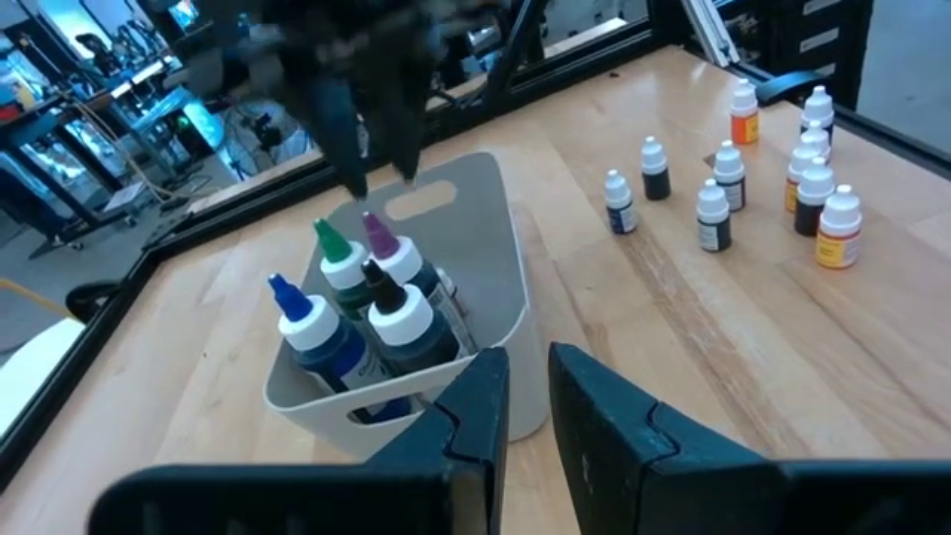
- axial distance tip to the small blue-capped bottle at pixel <335, 357> (cm): 11
- the small blue-capped bottle at pixel <335, 357> lateral offset from jaws (cm; positive means right): -8
